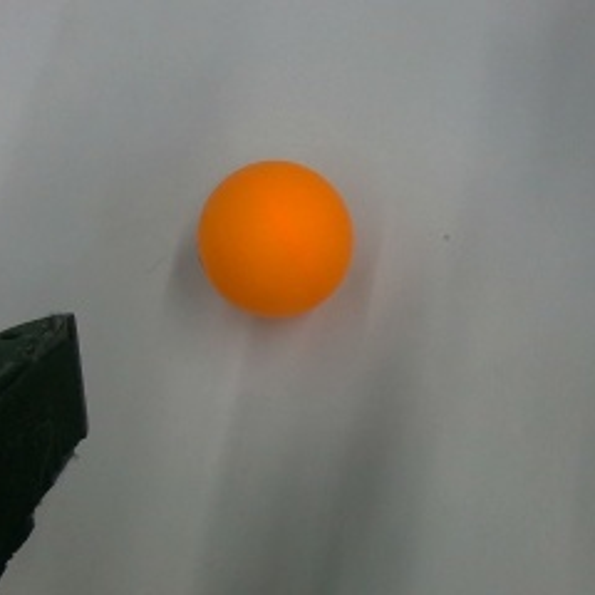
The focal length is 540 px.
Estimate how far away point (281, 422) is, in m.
0.15
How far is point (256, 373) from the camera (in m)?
0.16
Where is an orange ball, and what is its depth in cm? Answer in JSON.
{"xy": [273, 224], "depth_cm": 12.6}
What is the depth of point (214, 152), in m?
0.17
